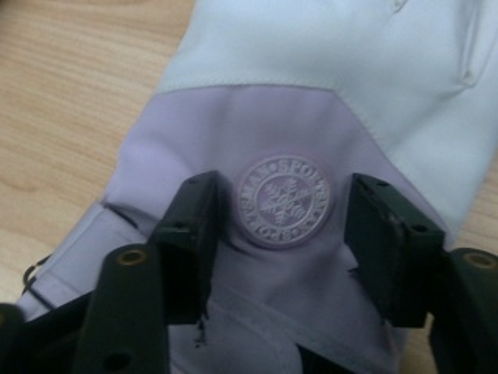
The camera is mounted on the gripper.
[request] Give three numbers, x, y, z, in inches: the position of the round lilac snowflake badge relative to the camera, with axes x right, y down, z forward.
[reply] (0.4, 0.0, 3.5)
[request] How many inches is the glove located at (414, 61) from the camera along each axis? The axes are x right, y down, z forward; give signed x, y, z.
[reply] (1.8, -1.4, 3.8)
